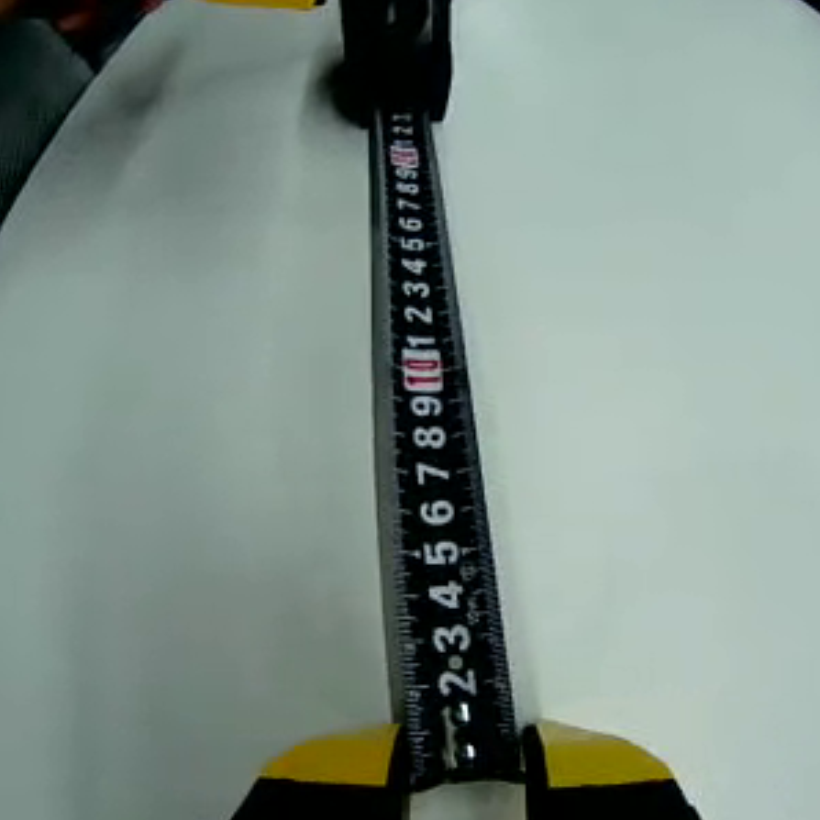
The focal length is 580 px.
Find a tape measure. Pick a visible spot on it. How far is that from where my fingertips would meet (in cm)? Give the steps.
Where the fingertips would meet: pixel (465, 719), depth: about 12.5 cm
Tape measure: pixel (441, 601), depth: about 12.7 cm
Ahead = object depth - fingertip depth = 12.7 - 12.5 = 0.2 cm
Right of the fingertips: about -0.6 cm
Down from the fingertips: about -2.9 cm
Total distance = sqrt(ahead^2 + right^2 + down^2) = sqrt(0.2^2 + (-0.6)^2 + (-2.9)^2) = 3.0 cm
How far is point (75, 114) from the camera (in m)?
0.260
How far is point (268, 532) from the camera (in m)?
0.150
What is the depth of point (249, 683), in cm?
13.4
